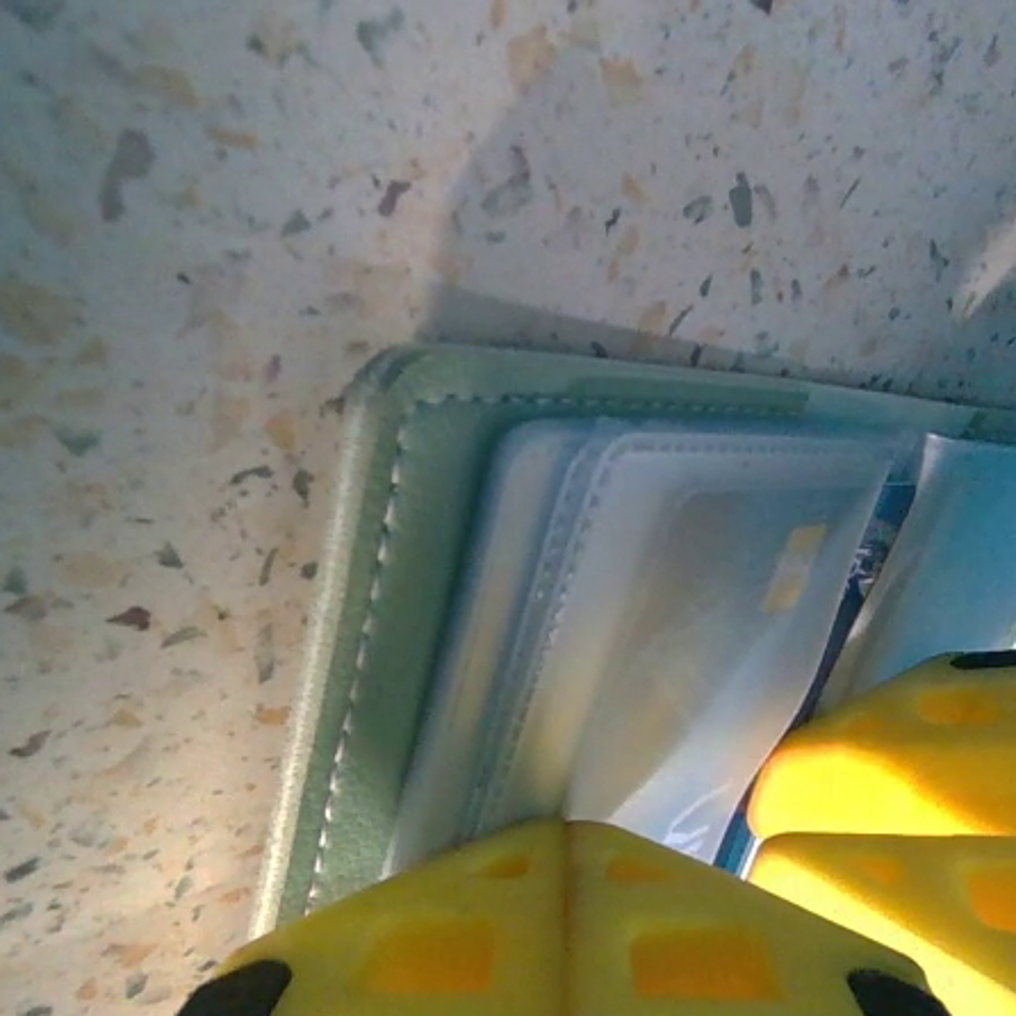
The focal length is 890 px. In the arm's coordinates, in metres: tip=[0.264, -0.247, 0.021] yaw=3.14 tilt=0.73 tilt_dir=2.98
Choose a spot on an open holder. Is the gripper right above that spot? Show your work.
Open holder: at (354, 627)
Where the gripper would land: (497, 804)
Offset right in the picture ~ -0.014 m
Offset up in the picture ~ 0.033 m
Picture right, in the arm's axes = (cos(yaw), sin(yaw)) = (cos(3.14), sin(3.14)) = (-1.000, 0.002)
Picture up, in the arm's axes = (-sin(yaw), cos(yaw)) = (-0.002, -1.000)
Move = offset right * picture right + offset up * picture up = -0.014 * (-1.000, 0.002) + 0.033 * (-0.002, -1.000) = (0.014, -0.033) m
Goal = tip + move = (0.264, -0.247) + (0.014, -0.033) = (0.278, -0.280) m
Distance to move = sqrt(0.014**2 + (-0.033)**2) = 0.036 m
Lined up (within 0.02 m)? 0.036 >= 0.02, so no
